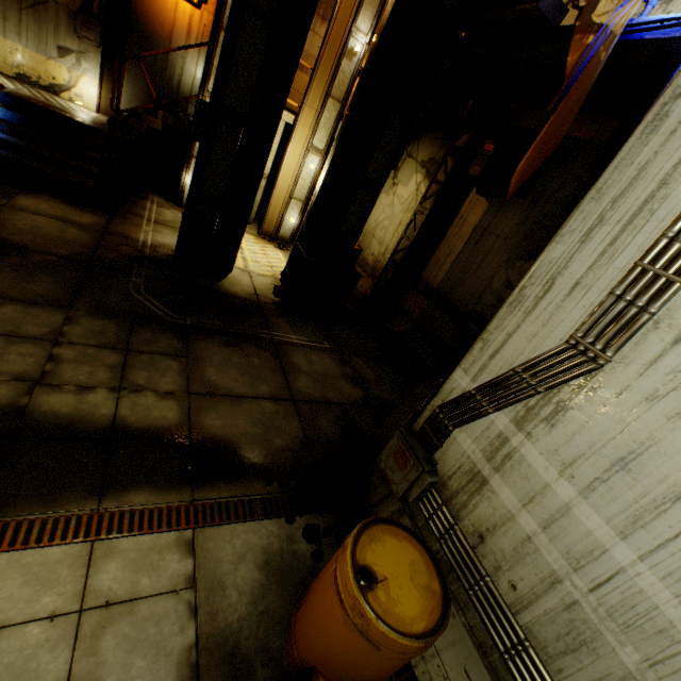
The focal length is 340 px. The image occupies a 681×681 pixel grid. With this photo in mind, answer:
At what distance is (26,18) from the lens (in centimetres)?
872

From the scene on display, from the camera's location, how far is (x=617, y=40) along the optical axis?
13.4 ft

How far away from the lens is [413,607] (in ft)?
7.21

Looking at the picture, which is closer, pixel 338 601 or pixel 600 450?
pixel 338 601

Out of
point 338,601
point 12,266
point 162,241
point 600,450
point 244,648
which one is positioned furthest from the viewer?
point 162,241

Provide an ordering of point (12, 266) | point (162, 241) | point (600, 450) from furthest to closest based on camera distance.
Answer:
1. point (162, 241)
2. point (12, 266)
3. point (600, 450)

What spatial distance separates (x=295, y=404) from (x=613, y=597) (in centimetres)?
389

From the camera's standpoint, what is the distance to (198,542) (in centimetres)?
305

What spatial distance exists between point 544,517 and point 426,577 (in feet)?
3.44

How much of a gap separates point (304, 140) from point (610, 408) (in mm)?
10570

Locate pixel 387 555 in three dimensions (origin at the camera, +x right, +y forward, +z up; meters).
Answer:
(0.34, 2.42, -1.53)

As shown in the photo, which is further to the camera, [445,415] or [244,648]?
[445,415]

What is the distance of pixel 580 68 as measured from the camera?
4.30 metres

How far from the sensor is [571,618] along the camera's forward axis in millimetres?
2398

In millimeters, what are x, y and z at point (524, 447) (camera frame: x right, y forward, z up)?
(1540, 2857, -897)

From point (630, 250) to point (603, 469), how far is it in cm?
157

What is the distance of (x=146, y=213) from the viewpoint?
28.4ft

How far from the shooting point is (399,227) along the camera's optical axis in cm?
1033

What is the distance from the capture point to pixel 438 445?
11.6ft

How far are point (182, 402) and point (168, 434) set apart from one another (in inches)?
20.8

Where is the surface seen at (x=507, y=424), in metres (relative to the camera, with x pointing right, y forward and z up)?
(1.47, 3.01, -0.74)

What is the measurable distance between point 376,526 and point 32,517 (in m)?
2.70
